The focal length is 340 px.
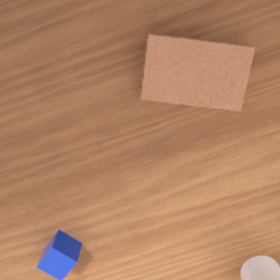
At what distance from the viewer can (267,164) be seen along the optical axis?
374 millimetres

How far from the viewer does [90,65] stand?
0.34 metres

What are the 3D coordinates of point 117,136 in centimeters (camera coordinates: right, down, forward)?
(-2.3, -0.4, 36.5)

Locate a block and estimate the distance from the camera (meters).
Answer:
(60, 255), 0.379 meters

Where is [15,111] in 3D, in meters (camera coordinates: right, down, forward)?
(-0.130, -0.030, 0.357)

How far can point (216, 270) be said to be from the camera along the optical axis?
424 millimetres

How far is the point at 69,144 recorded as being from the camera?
1.212 ft

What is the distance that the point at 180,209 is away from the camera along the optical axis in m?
0.40

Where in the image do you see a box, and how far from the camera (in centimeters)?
[196,72], 31.9 centimeters

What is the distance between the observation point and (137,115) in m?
0.36

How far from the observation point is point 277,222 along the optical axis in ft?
1.31

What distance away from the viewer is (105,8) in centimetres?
32.2

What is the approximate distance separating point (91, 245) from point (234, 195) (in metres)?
0.18
